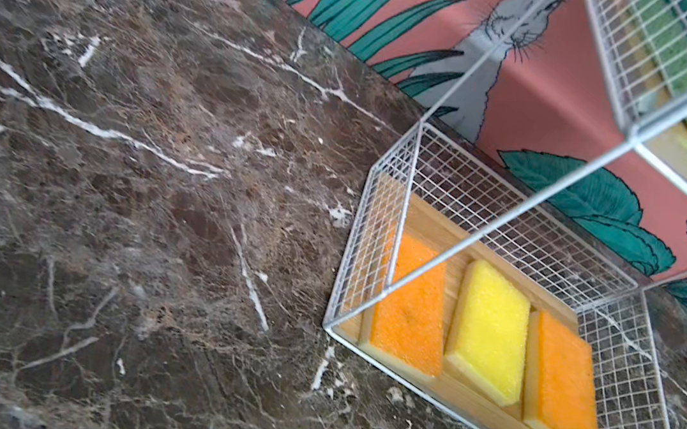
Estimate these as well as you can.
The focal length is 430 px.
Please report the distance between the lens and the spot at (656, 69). Close to 20.9 centimeters.
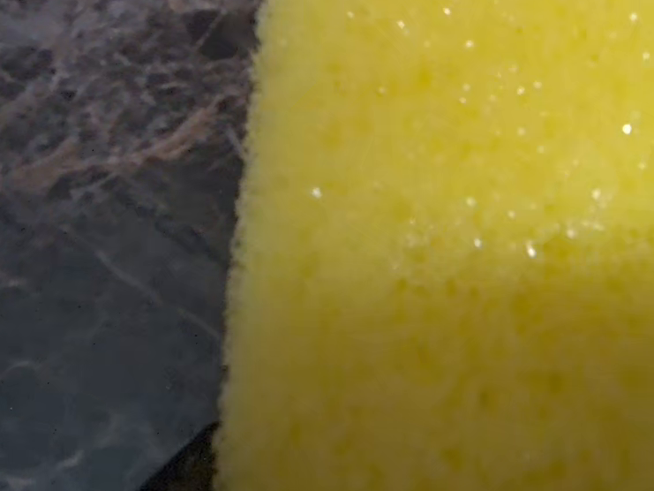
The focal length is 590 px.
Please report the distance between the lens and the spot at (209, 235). Close to 11.4 centimeters.
